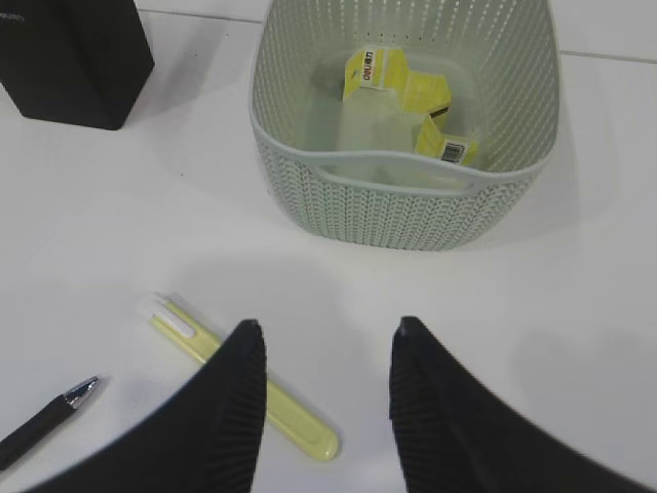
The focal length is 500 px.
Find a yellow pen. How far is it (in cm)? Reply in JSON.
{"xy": [295, 421], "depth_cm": 24.5}
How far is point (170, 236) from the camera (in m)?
0.31
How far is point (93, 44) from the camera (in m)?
0.31
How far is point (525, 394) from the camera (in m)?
0.26
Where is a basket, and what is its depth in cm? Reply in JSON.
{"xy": [494, 46], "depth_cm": 36.3}
